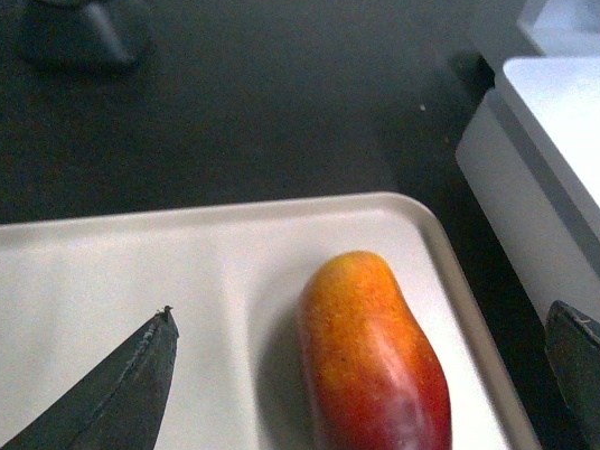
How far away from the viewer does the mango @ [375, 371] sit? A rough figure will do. 17 centimetres from the camera.
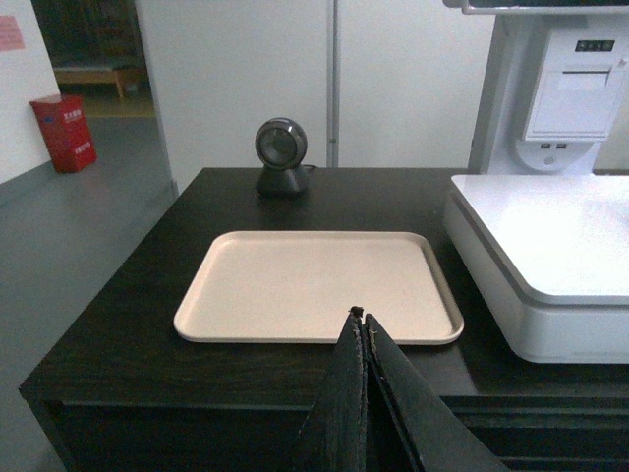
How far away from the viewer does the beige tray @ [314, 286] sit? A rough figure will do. 48 centimetres from the camera.
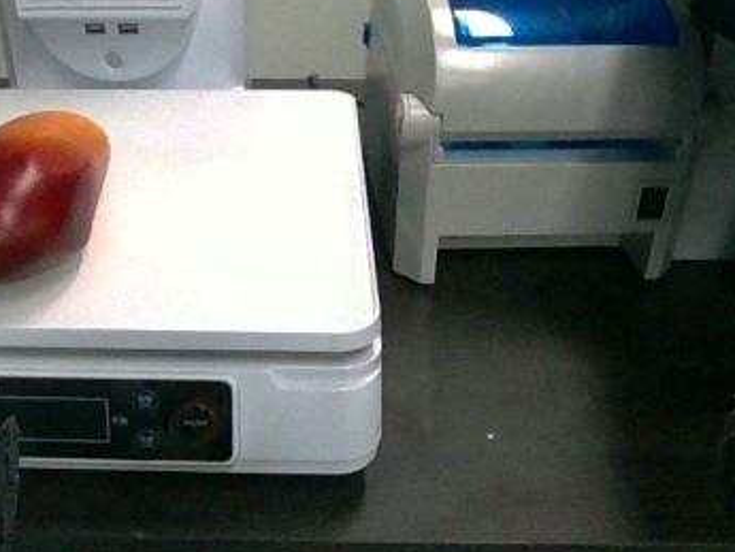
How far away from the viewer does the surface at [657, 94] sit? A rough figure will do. 48 centimetres from the camera.
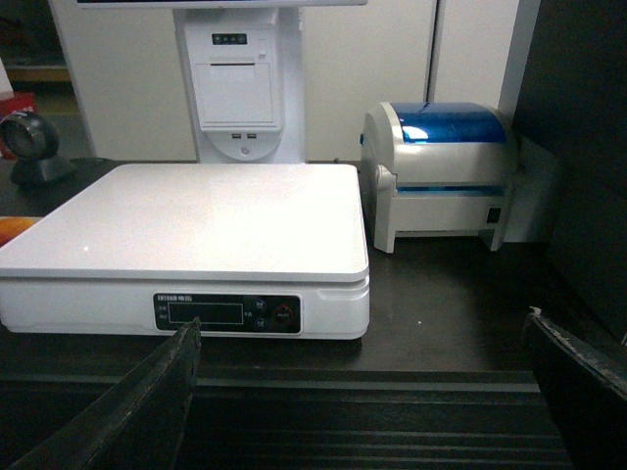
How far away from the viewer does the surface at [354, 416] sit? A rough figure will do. 39 centimetres from the camera.
